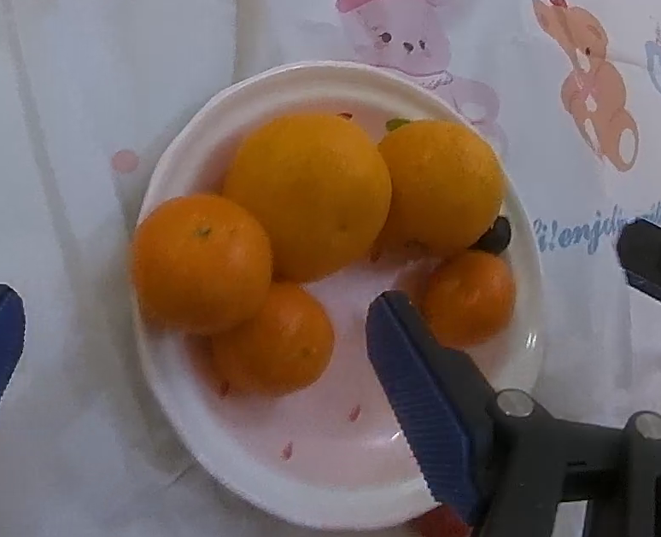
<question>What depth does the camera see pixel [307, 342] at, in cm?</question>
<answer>~18.2 centimeters</answer>
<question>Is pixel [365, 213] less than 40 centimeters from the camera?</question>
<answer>yep</answer>
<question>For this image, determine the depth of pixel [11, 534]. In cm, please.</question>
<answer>~14.2 centimeters</answer>
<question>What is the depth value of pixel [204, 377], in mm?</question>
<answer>~187 millimeters</answer>
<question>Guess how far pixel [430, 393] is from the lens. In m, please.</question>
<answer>~0.093 meters</answer>
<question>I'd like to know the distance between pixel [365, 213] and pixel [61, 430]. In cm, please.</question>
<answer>~13.1 centimeters</answer>
